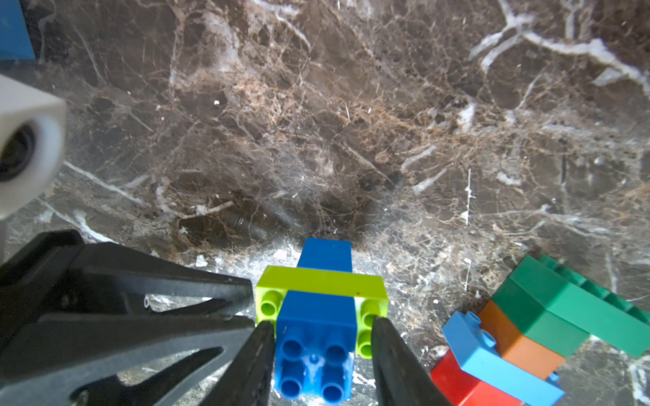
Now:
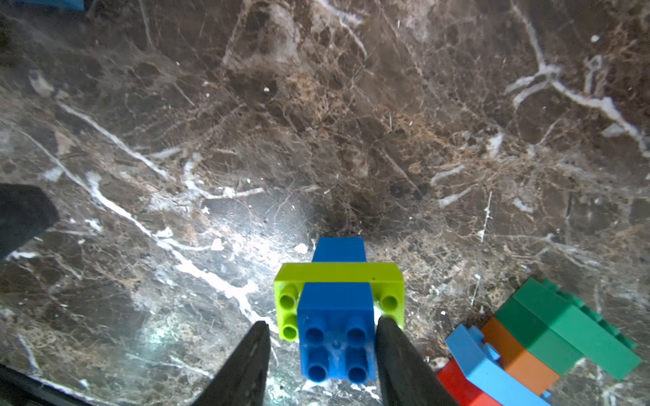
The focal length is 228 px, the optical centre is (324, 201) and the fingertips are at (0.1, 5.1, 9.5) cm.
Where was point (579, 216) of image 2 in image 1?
[577, 181]
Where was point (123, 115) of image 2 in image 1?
[92, 152]
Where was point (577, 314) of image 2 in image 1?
[577, 292]
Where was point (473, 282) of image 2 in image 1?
[463, 266]
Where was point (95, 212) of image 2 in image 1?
[88, 246]
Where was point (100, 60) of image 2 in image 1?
[60, 103]
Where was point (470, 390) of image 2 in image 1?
[467, 380]
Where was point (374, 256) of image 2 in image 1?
[355, 253]
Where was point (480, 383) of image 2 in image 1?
[476, 372]
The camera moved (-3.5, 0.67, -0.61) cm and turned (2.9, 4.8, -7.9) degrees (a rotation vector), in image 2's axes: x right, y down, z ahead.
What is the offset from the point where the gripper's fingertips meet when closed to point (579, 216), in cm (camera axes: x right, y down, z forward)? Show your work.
Same point in image 1: (577, 181)
Lens distortion: small
With the camera's turn undone = (577, 181) rotated by (-2.9, -4.8, 7.9) degrees = (538, 225)
Disparity in x = 538 - 579 = -41 px
Pixels from centre = 538 - 324 = 214 px
Depth = (focal length · move right - pixels from centre · move ahead) / disparity = (228 · (-3.5) - 214 · (-0.61)) / (-41) = (-798 - (-130.54)) / (-41) = -667.46 / (-41) = 16.3 cm
Right of the camera ≈ 18.4 cm
Down from the camera ≈ 1.0 cm
From the fingertips = (right, down, depth) - fingertips = (18.4, 1.0, 16.3) - (0.1, 5.1, 9.5) = (18.3, -4.1, 6.8) cm
Between the fingers? no
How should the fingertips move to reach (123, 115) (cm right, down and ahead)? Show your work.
Same point in image 1: (92, 152)
Lens distortion: small
With the camera's turn undone = (92, 152) rotated by (-2.9, -4.8, 7.9) degrees = (62, 125)
Disparity in x = 62 - 123 = -61 px
Pixels from centre = 62 - 324 = -262 px
Depth = (focal length · move right - pixels from centre · move ahead) / disparity = (228 · (-3.5) - (-262) · (-0.61)) / (-61) = (-798 - 159.82) / (-61) = -957.82 / (-61) = 15.7 cm
Right of the camera ≈ -13.9 cm
Down from the camera ≈ -5.6 cm
From the fingertips = (right, down, depth) - fingertips = (-13.9, -5.6, 15.7) - (0.1, 5.1, 9.5) = (-14.0, -10.7, 6.2) cm
Between the fingers? no
